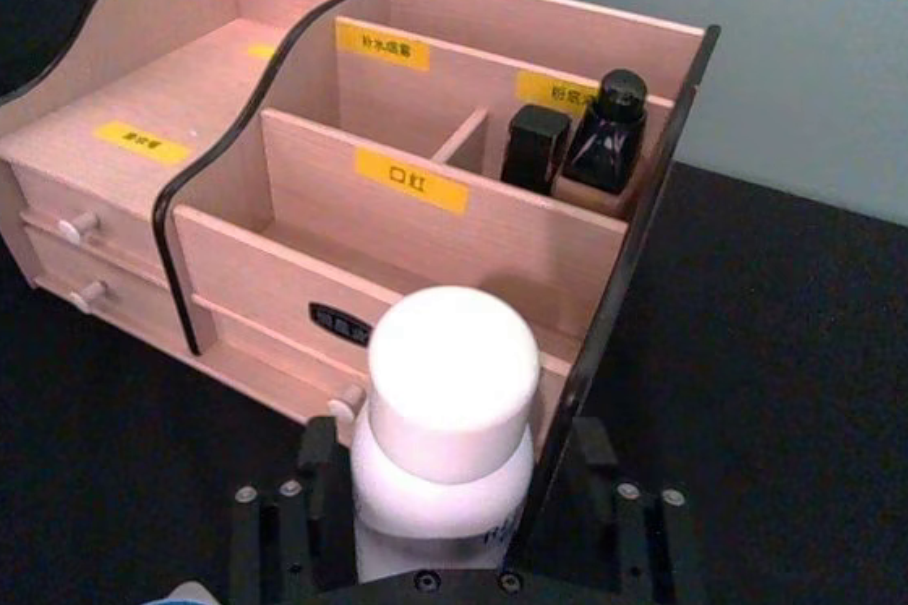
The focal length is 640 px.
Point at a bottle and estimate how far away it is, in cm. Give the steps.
Location: (608, 138)
Edge pixels: (591, 186), (632, 71)
Span in the image = √((632 - 591)² + (186 - 71)²) = 122 px
Real span ≈ 4.3 cm
Distance = focal length · real span / span in the image = 640 · 4.3 / 122 = 22.6 cm
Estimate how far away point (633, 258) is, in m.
0.210
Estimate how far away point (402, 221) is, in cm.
26.8
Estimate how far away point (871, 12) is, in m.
0.354
